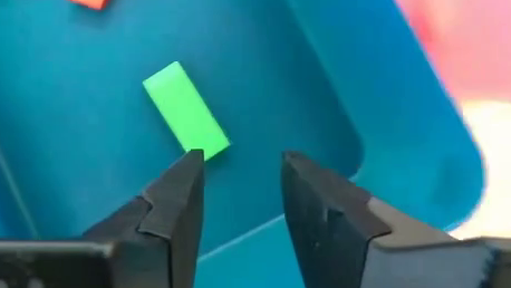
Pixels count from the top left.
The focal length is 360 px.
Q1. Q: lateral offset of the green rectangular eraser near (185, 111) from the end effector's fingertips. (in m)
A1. 0.025 metres to the left

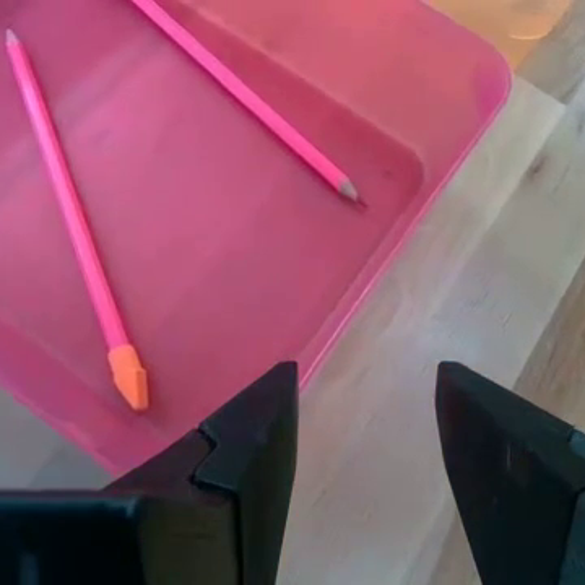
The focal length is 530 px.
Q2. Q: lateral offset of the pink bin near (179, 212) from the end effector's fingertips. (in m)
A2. 0.076 metres to the left

